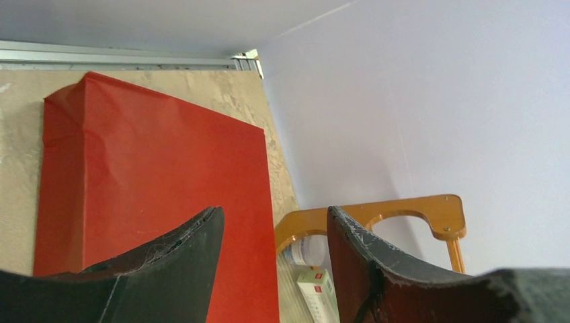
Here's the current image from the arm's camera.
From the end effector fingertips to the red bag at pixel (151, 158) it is 16.3 cm.
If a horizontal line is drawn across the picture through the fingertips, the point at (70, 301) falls below it.
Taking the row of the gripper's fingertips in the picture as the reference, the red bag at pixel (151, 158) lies above it.
